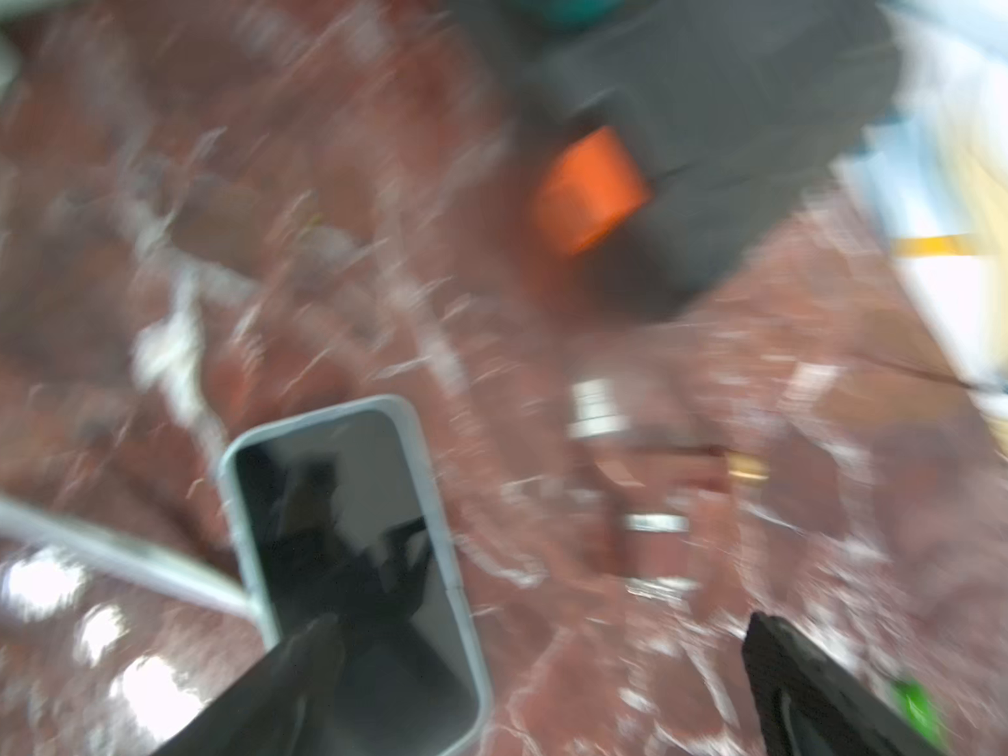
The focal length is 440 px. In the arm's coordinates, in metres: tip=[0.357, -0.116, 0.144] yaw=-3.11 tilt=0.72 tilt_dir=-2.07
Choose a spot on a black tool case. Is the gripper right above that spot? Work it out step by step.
Black tool case: pixel (734, 90)
Where the gripper would land: (431, 532)
Error right in the image ≈ 0.136 m
Error up in the image ≈ 0.212 m
Image right, in the arm's axes = (cos(yaw), sin(yaw)) = (cos(-3.11), sin(-3.11)) = (-1.000, -0.032)
Image up, in the arm's axes = (-sin(yaw), cos(yaw)) = (0.032, -1.000)
Move = error right * image right + error up * image up = 0.136 * (-1.000, -0.032) + 0.212 * (0.032, -1.000) = (-0.129, -0.216) m
Goal = tip + move = (0.357, -0.116) + (-0.129, -0.216) = (0.228, -0.332) m
Length of the move = sqrt((-0.129)^2 + (-0.216)^2) = 0.252 m
Lined up (within 0.02 m)? 0.252 >= 0.02, so no
